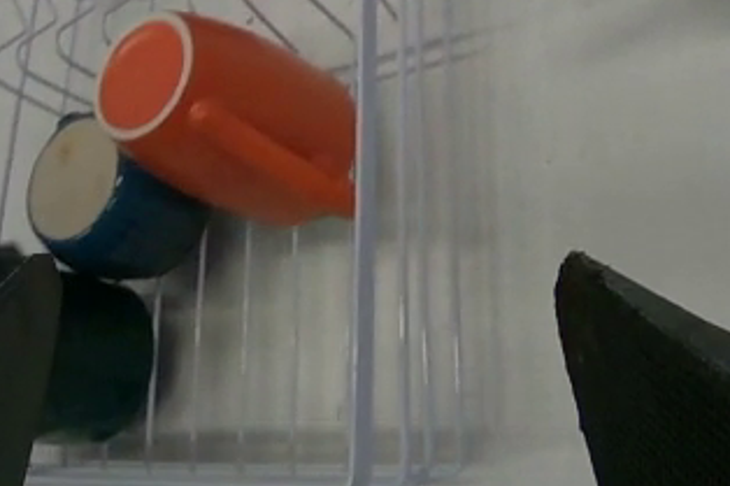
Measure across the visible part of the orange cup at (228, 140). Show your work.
Physical span ≈ 7.6 cm
Edges: (201, 199), (273, 43)
Apparent span = sqrt((273 - 201)^2 + (199 - 43)^2) = 172 px
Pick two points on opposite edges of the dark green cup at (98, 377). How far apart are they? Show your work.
Physical span ≈ 7.9 cm
Edges: (88, 441), (113, 285)
Apparent span = sqrt((113 - 88)^2 + (441 - 285)^2) = 158 px
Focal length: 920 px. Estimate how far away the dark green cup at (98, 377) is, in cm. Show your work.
Distance = focal length * physical span / apparent span = 920 * 7.9 / 158 = 46.0 cm
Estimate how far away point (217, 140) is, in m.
0.36
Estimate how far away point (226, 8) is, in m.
0.55
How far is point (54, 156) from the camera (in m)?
0.46
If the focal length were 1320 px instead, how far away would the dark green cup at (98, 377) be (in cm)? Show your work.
Distance = focal length * physical span / apparent span = 1320 * 7.9 / 158 = 66.0 cm
